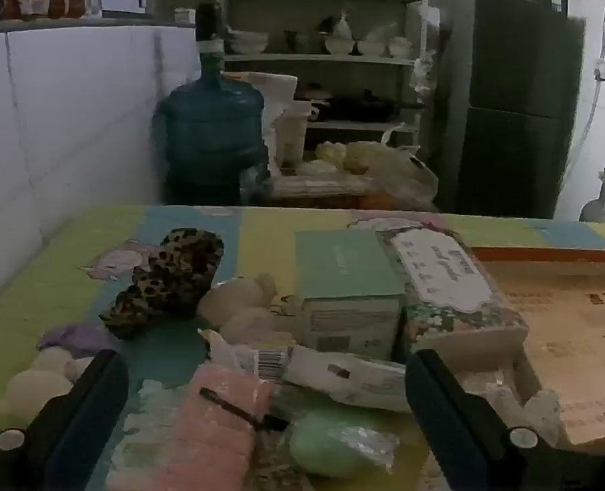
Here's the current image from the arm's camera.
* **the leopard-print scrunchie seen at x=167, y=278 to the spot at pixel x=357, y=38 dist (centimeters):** 192.2
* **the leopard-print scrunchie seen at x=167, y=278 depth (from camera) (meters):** 0.275
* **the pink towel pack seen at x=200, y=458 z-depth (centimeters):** 16.4
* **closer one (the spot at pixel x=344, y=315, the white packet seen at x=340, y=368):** white packet seen at x=340, y=368
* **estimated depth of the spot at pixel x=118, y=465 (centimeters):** 17.7
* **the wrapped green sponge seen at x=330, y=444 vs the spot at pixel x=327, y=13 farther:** spot at pixel x=327, y=13
